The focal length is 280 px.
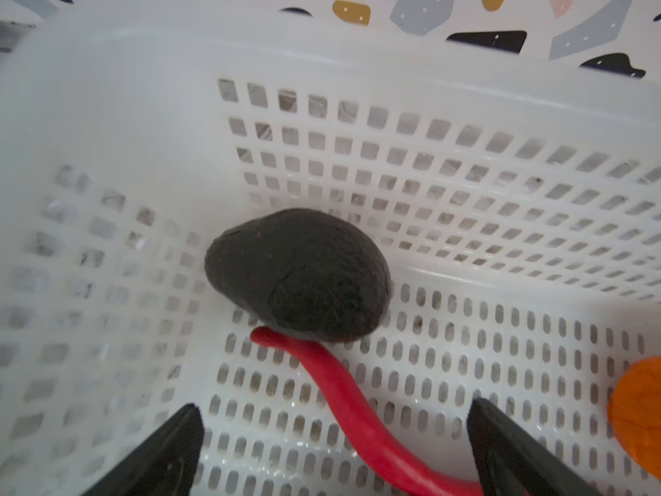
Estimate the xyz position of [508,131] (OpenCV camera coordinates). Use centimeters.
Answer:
(5.7, -3.5, 9.0)

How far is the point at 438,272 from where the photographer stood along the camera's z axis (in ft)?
0.551

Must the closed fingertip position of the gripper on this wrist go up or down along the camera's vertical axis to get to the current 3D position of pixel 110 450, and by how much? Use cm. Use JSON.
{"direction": "down", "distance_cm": 2.4}

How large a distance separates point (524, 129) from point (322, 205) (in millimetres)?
85

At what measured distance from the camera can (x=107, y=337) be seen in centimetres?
10.8

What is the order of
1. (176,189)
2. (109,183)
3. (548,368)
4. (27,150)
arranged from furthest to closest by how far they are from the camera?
(548,368) > (176,189) > (109,183) > (27,150)

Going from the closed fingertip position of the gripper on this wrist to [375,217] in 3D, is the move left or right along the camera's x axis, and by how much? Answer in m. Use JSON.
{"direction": "right", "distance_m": 0.022}

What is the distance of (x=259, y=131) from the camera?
112 millimetres

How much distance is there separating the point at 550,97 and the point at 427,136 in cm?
3.5

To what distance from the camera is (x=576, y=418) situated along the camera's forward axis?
153 mm

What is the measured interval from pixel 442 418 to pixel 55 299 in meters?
0.181

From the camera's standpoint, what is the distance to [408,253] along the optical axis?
6.33 inches

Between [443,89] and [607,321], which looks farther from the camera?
[607,321]

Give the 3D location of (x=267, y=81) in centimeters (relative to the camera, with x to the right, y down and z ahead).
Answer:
(-2.0, -5.0, 9.3)

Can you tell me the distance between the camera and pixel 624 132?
83 millimetres

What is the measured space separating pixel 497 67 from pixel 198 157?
11.5 cm

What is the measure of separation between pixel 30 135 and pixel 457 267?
0.183m

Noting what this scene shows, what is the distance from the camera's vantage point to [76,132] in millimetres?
90

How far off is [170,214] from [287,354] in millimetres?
91

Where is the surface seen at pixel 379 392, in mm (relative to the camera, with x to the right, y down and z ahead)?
(28, 77, 154)

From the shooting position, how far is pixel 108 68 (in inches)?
3.53

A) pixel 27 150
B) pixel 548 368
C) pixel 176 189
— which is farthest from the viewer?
pixel 548 368

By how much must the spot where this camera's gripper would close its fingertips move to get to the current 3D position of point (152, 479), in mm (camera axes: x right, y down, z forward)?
(-45, -1, -25)

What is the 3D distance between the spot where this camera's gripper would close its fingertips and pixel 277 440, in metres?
0.078

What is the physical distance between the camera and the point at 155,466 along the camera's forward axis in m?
0.068

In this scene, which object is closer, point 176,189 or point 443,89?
point 443,89

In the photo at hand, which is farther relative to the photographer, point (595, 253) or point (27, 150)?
point (595, 253)
